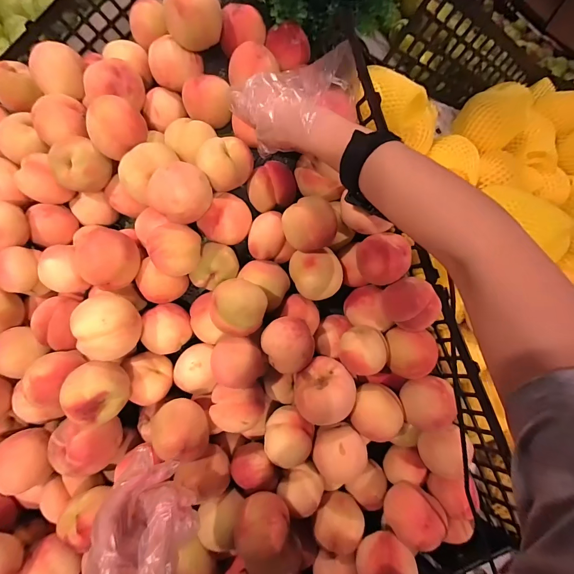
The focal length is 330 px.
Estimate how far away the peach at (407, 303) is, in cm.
41.6
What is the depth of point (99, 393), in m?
0.352
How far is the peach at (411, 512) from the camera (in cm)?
44.5
